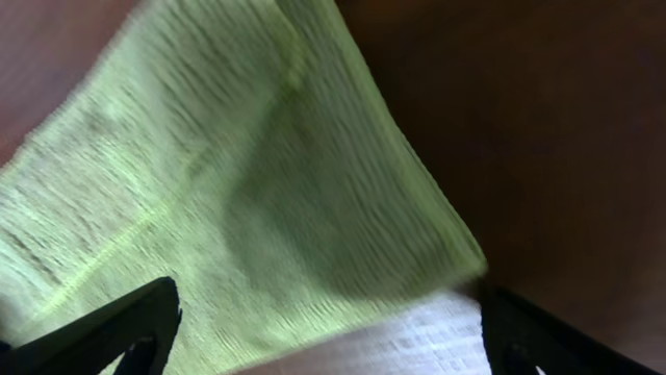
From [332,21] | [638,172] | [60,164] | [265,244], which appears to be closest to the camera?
[638,172]

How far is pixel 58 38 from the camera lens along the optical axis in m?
0.14

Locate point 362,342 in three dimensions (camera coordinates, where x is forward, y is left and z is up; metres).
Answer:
(0.112, -0.011, -0.052)

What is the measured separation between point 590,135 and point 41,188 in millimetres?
218

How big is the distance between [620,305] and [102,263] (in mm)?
190

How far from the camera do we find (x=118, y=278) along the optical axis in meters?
0.15

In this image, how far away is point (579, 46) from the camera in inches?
3.03

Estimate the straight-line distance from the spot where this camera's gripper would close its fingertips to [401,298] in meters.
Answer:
0.02

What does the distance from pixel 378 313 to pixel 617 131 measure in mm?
79

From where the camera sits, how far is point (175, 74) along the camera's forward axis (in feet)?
0.40

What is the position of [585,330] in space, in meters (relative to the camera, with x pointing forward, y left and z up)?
(0.086, -0.066, -0.037)

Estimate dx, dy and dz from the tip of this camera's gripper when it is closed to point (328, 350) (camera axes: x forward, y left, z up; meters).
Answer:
(0.023, 0.000, -0.022)

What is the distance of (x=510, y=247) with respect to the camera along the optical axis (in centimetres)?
9.0

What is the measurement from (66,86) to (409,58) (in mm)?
146

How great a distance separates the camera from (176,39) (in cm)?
11.9

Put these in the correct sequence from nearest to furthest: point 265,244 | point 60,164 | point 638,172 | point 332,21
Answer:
1. point 638,172
2. point 332,21
3. point 265,244
4. point 60,164

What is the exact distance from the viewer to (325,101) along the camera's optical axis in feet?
0.34

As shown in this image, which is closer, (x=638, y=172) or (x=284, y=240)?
(x=638, y=172)

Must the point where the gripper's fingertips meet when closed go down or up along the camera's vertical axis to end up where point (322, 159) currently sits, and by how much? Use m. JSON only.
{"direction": "up", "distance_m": 0.043}

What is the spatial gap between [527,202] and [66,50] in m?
0.18

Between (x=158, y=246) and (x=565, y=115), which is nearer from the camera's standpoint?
(x=565, y=115)

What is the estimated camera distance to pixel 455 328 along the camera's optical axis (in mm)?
99

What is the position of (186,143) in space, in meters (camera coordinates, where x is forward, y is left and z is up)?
(0.125, 0.053, 0.016)

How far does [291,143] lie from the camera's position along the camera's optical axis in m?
0.11

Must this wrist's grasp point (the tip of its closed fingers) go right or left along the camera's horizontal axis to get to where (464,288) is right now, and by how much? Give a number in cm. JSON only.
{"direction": "right", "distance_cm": 3.9}

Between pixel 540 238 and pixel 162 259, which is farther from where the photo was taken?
pixel 162 259
